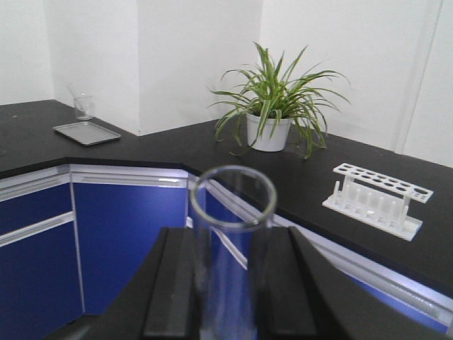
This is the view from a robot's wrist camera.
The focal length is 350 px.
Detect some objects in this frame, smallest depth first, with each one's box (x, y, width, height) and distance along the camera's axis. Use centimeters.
clear glass beaker: [190, 165, 87, 175]; 9.9 cm
white test tube rack: [322, 163, 110, 79]; 88.2 cm
green potted plant: [211, 42, 137, 117]; 115.7 cm
blue cabinet: [0, 222, 82, 118]; 117.5 cm
blue cabinet: [74, 183, 113, 131]; 121.0 cm
gray tray: [53, 122, 67, 24]; 126.5 cm
clear glass beaker: [74, 94, 21, 26]; 144.0 cm

